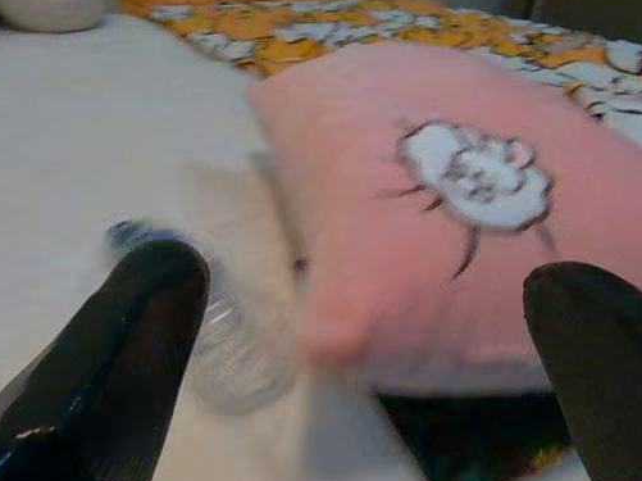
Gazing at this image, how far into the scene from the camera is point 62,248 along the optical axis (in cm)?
41.0

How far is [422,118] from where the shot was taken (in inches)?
11.41

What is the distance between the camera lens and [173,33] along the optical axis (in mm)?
954

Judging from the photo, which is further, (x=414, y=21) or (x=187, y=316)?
(x=414, y=21)

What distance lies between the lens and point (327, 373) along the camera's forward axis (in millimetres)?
213

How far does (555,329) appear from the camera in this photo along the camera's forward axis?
9.4cm

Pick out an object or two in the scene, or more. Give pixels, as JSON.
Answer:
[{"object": "small clear plastic bottle", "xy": [221, 340]}]

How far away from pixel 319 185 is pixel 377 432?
139 mm

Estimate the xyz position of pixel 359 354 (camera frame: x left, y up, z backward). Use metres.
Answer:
(-0.015, -0.045, -0.205)

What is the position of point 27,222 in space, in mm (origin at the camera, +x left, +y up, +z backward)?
(247, 15, -438)

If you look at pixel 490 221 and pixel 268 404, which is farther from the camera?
pixel 268 404

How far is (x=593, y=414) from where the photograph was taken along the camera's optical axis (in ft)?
0.267

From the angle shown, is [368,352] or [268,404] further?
[268,404]

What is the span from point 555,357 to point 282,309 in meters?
0.272

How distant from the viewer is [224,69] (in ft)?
2.659

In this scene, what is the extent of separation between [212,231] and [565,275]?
1.217 ft

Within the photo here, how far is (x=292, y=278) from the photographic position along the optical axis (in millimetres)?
386

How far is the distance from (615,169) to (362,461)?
202mm
